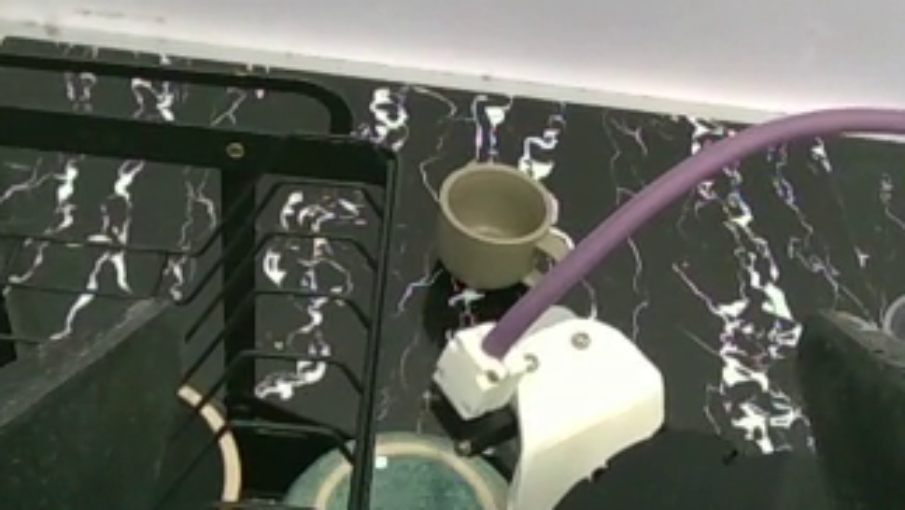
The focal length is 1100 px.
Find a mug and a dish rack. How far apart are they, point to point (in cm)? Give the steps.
Mug: pixel (494, 214), depth ≈ 67.2 cm
Dish rack: pixel (309, 250), depth ≈ 65.8 cm
Gap in the image plane ≈ 11.3 cm
Depth gap = 67.2 − 65.8 = 1.4 cm
Total distance = √(gap in the image plane² + depth gap²) = √(11.3² + 1.4²) = 11.4 cm
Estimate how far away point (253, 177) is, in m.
0.371
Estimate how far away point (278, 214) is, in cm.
67.6
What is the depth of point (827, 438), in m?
0.141
